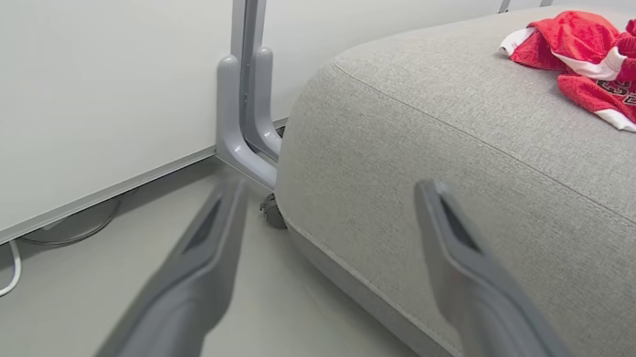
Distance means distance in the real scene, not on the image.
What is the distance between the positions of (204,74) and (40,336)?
40.6 cm

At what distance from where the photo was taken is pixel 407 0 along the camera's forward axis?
3.283ft

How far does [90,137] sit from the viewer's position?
23.43 inches

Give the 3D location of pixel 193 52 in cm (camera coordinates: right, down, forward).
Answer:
(-18.1, -18.4, 65.0)

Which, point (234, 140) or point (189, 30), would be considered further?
point (234, 140)

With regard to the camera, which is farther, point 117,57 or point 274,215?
point 274,215

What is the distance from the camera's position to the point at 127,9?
544 millimetres

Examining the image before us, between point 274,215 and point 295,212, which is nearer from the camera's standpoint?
point 295,212

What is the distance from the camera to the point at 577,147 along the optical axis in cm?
36.9

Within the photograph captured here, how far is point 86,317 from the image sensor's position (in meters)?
0.579

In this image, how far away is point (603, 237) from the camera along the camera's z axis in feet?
1.082

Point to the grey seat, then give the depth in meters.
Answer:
(582, 228), 0.338 meters

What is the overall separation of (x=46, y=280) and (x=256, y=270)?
0.279 meters

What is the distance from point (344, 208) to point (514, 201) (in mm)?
194

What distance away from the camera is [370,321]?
2.063 ft

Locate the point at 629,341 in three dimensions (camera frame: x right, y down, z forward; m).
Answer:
(0.234, 0.124, 0.323)

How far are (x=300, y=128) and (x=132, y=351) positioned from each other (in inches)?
18.76

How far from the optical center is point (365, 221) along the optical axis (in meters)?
0.485
